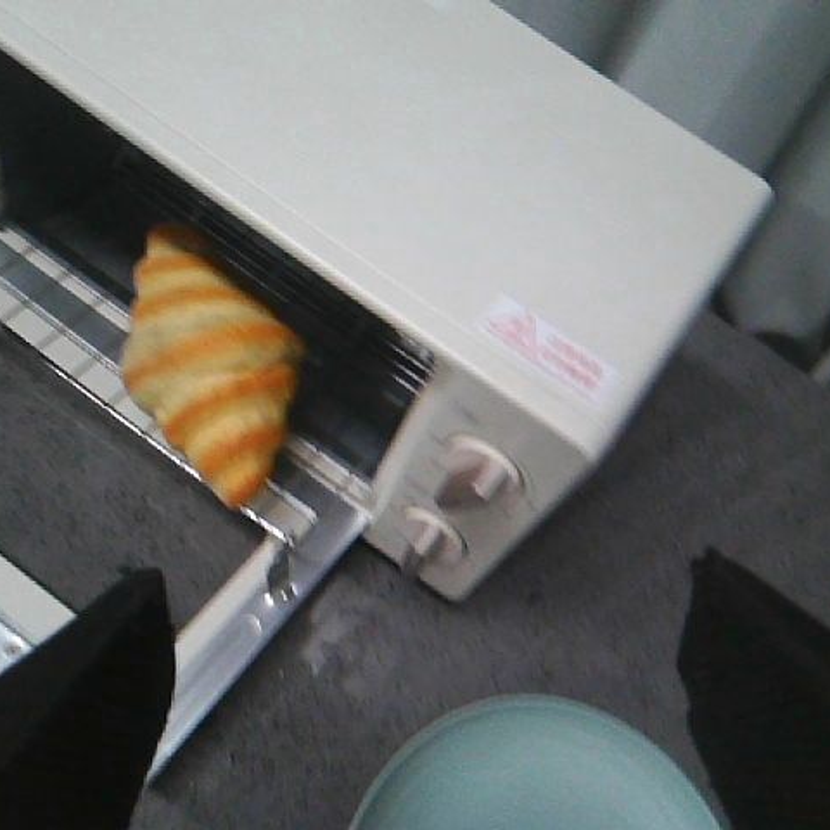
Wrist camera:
**Could you tell me whether the glossy golden-orange croissant-shaped bread roll @ x=210, y=362 would fit into a gap 4 cm wide?
(A) No
(B) Yes**
(A) No

